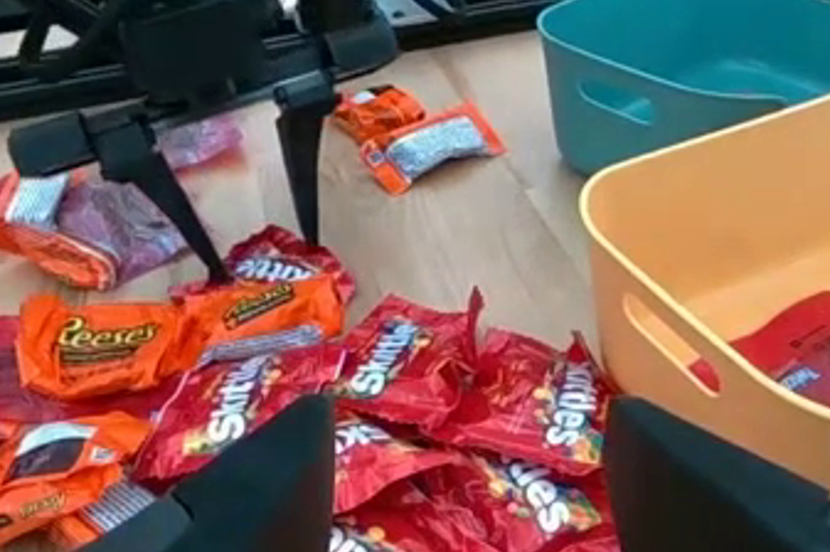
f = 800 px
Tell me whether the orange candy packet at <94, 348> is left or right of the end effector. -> left
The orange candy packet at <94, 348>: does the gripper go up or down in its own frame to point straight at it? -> down
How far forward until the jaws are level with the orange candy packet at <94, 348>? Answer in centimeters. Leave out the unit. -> 21.4
